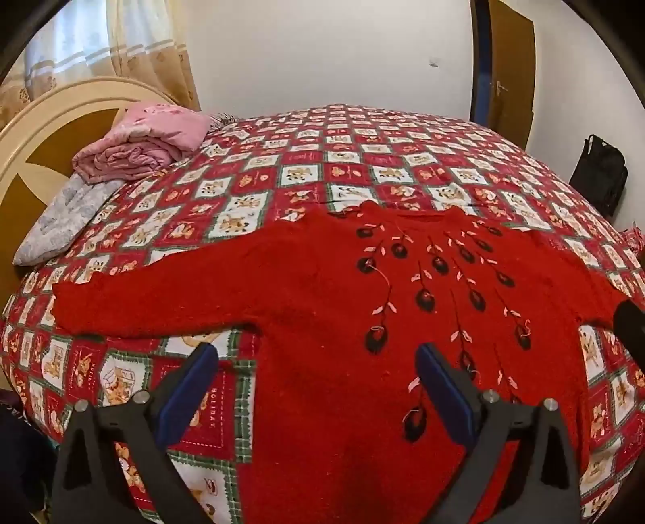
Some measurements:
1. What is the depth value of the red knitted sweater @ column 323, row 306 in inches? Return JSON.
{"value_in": 9.0}
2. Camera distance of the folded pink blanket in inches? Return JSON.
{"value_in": 23.8}
